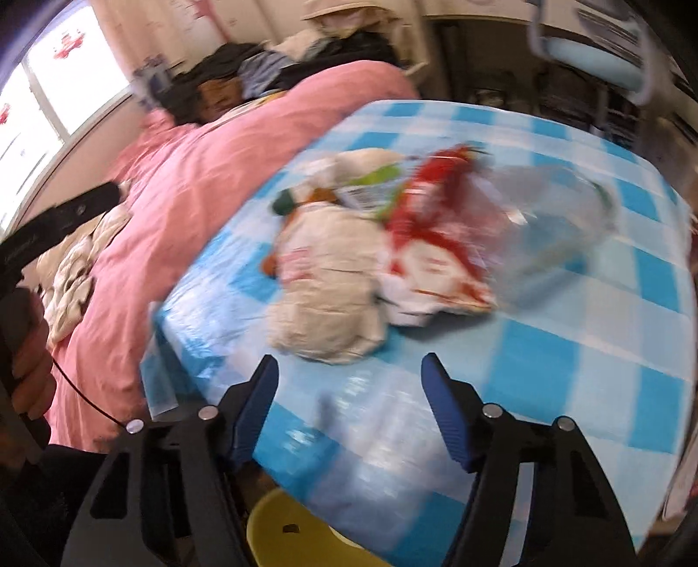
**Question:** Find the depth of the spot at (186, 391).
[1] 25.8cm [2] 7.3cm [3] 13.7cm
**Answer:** [1]

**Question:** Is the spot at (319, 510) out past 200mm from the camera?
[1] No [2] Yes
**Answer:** [1]

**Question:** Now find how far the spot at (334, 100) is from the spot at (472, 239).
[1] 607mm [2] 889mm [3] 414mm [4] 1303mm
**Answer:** [3]

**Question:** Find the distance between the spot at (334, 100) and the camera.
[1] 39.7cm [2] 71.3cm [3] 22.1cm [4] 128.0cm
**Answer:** [1]

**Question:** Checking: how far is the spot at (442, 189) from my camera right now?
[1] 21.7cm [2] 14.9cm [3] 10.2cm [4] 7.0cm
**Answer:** [2]

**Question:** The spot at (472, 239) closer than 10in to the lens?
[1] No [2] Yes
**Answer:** [2]

